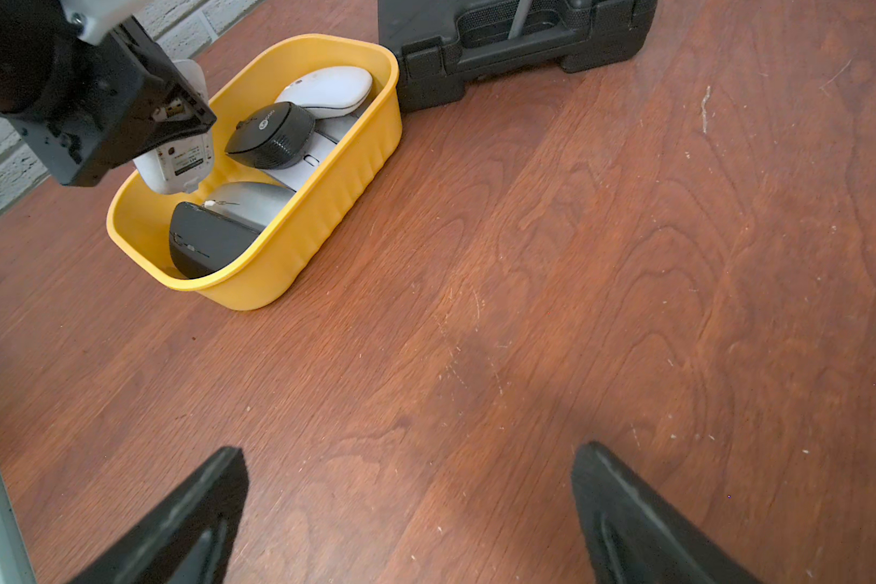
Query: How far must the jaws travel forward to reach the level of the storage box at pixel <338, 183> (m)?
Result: 0.214 m
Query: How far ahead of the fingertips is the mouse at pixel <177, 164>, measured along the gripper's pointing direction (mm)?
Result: 176 mm
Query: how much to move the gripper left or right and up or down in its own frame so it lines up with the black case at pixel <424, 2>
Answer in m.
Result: 0.009 m to the right; 0.139 m up
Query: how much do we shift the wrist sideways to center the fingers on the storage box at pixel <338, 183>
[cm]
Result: 5.9 cm to the left
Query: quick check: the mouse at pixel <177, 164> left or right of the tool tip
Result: left
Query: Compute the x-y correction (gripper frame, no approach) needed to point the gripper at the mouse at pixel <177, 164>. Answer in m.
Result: 0.156 m to the left; 0.034 m up
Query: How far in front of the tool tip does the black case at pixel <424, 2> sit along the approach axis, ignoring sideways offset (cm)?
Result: 34.5 cm
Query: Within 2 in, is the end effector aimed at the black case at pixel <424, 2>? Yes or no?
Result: no
